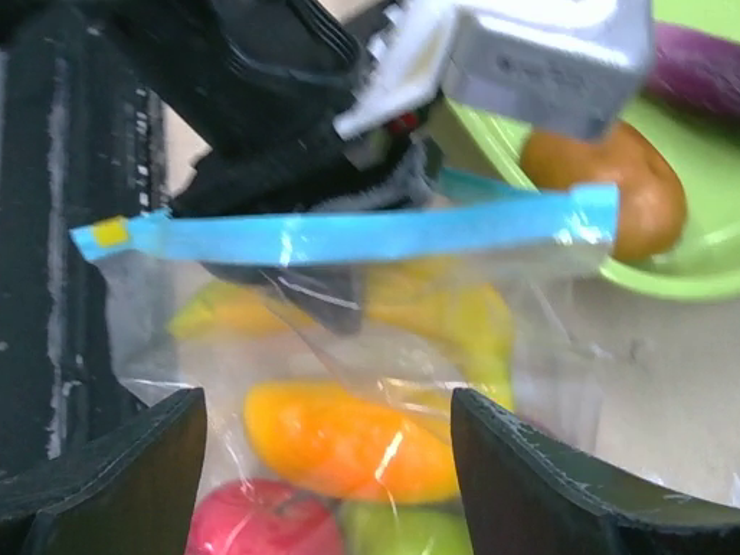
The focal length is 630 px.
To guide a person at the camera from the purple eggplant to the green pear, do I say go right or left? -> left
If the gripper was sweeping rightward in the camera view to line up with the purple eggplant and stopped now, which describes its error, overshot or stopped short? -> stopped short
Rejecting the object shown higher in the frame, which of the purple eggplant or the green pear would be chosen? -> the green pear
